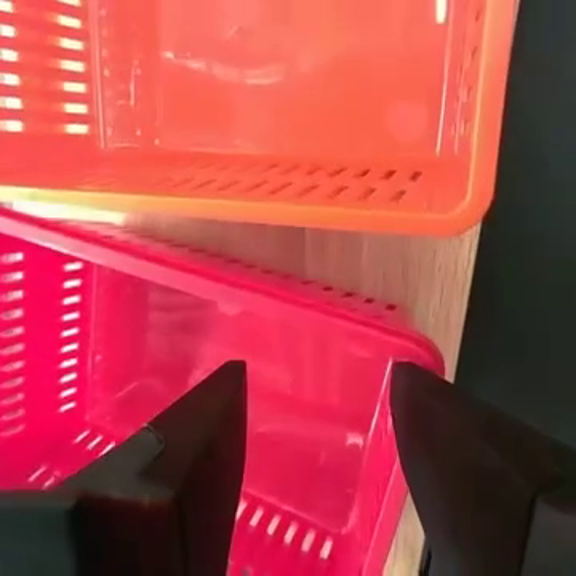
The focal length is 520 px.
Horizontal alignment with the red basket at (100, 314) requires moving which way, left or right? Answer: left
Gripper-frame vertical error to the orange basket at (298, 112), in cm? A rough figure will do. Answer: 5 up
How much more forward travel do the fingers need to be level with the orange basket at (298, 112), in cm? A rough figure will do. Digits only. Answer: 10
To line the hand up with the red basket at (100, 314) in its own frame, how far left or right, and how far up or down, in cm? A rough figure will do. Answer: 9 left and 4 down
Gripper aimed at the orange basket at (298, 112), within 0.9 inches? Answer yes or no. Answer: no
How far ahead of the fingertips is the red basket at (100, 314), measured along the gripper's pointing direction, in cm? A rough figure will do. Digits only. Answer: 12
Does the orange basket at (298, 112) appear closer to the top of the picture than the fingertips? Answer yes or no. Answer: yes
